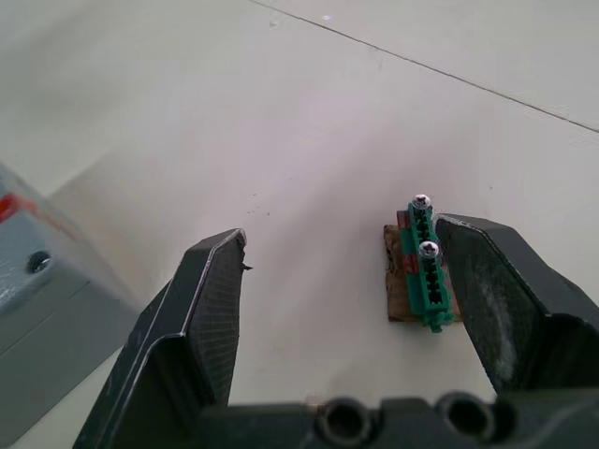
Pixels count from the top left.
### The green connector near x=423, y=265 is how far from the camera?
Options: 12.6 centimeters | 6.3 centimeters
12.6 centimeters

### What's the length of the vector from the green connector near x=423, y=265 to pixel x=212, y=278?
Options: 5.0 centimeters | 7.9 centimeters
7.9 centimeters

### What's the z-distance of pixel x=528, y=123 from the camera?
Options: 16.8 centimeters | 54.4 centimeters | 30.2 centimeters
16.8 centimeters

### How far off is pixel x=431, y=276 from whoever took this picture?
Options: 3.6 centimeters | 12.4 centimeters | 6.7 centimeters
12.4 centimeters

### How far from the camera would you say pixel x=212, y=278 is?
Options: 7.5 centimeters | 3.7 centimeters
7.5 centimeters

### Taking 7.7 centimeters as the threshold, is pixel x=37, y=254 beyond it from the camera?
Options: No | Yes
Yes

